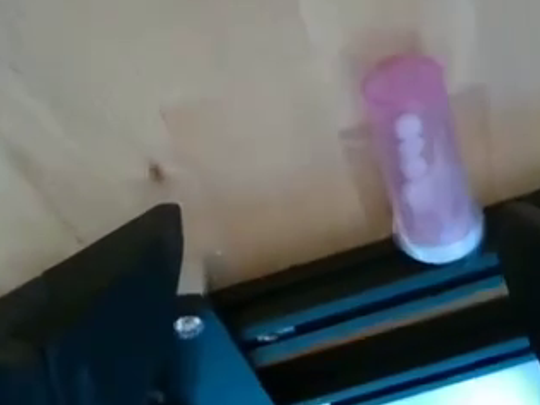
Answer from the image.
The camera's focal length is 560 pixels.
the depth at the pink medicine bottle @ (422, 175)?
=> Around 17.7 centimeters
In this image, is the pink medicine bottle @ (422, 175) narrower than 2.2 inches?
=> Yep
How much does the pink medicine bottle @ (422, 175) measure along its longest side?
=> Around 6.9 centimeters
